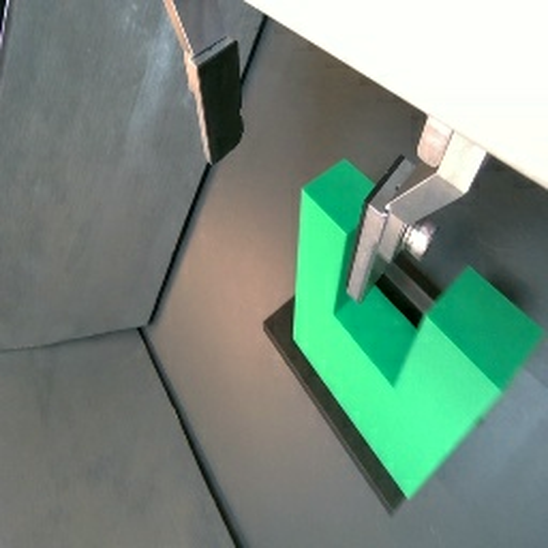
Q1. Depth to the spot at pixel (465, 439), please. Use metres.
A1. 0.194 metres

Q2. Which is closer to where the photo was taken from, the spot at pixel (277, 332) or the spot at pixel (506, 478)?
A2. the spot at pixel (506, 478)

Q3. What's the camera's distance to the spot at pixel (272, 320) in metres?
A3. 0.244 metres

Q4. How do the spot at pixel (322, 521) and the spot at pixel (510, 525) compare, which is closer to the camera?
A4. the spot at pixel (510, 525)

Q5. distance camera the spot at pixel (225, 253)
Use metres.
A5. 0.323 metres

